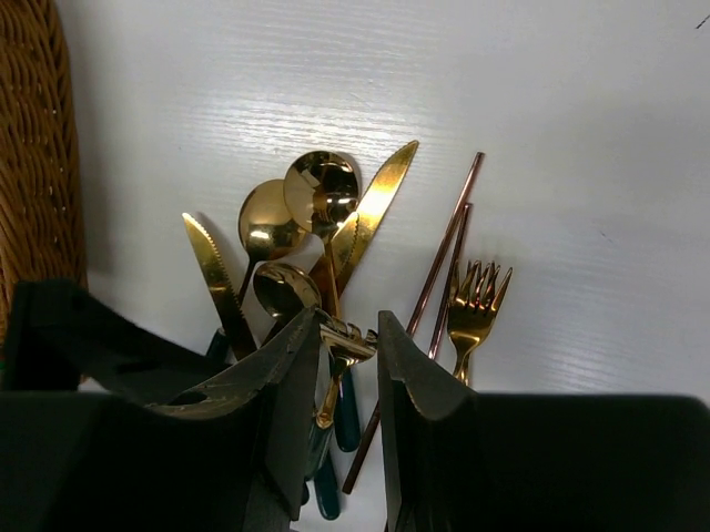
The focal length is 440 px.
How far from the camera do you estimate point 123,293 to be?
0.29 meters

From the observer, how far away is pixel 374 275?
24.9cm

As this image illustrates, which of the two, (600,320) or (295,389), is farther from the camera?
(600,320)

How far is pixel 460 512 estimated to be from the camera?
40 millimetres

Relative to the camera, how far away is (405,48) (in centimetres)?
21.5

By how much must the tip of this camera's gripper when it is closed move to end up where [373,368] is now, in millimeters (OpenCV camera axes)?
(11, 45, 115)

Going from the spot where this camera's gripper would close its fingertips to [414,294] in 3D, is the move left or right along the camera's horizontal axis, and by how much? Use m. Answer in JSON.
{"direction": "right", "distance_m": 0.034}

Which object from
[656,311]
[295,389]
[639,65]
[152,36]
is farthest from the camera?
[152,36]

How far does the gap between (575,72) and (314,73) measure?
128 mm

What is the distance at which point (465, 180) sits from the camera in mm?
224

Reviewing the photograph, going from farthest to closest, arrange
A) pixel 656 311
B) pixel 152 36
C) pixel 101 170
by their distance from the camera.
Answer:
pixel 101 170 → pixel 152 36 → pixel 656 311

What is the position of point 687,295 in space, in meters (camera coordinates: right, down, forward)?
(0.159, 0.016, 0.212)

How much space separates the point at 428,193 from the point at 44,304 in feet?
0.57

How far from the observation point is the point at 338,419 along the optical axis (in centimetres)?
26.6

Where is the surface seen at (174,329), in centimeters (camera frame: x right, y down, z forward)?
(-12.8, 4.5, 29.3)

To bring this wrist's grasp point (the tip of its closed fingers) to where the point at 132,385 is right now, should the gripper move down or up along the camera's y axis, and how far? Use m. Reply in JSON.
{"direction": "down", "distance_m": 0.037}

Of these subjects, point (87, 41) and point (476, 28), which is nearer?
point (476, 28)

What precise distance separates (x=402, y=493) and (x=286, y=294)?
0.552 feet

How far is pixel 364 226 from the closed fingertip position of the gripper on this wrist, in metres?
0.10

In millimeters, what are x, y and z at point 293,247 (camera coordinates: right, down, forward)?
(-41, -9, 251)

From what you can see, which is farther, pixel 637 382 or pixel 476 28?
pixel 637 382

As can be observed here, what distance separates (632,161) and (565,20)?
0.237 feet

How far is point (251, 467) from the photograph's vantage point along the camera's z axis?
0.214 ft

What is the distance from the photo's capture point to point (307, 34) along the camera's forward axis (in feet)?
0.74

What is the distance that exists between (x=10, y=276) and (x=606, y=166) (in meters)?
0.32

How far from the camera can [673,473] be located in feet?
0.10

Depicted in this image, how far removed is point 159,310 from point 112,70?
152mm
